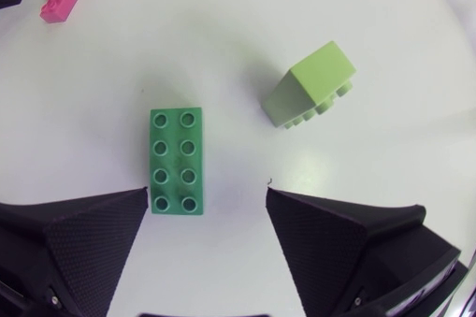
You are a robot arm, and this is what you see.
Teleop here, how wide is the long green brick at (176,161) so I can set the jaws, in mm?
Close to 31 millimetres.

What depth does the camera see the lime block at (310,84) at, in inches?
Depth: 3.1 inches.

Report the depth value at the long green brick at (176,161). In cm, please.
Around 11.9 centimetres.

